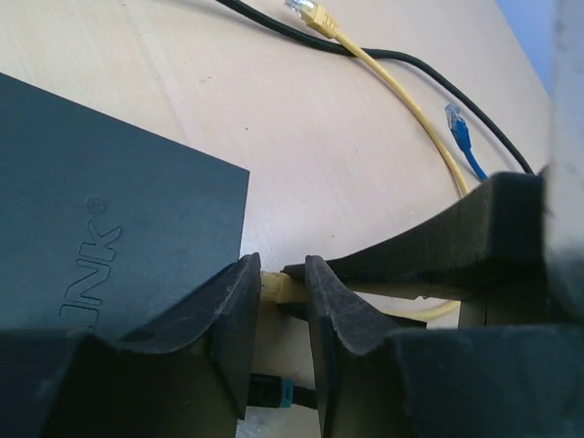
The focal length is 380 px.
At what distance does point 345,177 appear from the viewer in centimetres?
22.0

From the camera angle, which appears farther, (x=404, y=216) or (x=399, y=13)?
(x=399, y=13)

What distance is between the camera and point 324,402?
0.086m

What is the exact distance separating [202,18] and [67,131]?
11.4 centimetres

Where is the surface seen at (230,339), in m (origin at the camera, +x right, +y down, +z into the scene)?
(-0.015, 0.029, 0.092)

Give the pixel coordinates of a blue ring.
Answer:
(288, 393)

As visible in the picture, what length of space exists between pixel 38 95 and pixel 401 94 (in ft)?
0.774

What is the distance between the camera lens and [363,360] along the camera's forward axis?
4.3cm

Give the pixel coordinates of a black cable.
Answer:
(413, 63)

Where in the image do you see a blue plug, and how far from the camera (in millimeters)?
(459, 127), 289 millimeters

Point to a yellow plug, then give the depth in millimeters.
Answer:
(281,288), 153 millimeters

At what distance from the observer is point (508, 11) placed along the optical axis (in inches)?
21.20

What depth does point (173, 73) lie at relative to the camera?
174mm

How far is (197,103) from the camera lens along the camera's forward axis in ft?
0.579

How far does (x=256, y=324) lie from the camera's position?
6.18 inches

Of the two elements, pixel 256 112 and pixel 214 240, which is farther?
pixel 256 112

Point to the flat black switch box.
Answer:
(101, 205)

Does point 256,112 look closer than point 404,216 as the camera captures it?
Yes

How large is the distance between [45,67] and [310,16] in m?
0.151

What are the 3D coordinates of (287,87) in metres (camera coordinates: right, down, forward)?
(-0.003, -0.074, 0.216)

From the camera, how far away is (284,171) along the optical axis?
0.194 meters

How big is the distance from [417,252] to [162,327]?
75mm
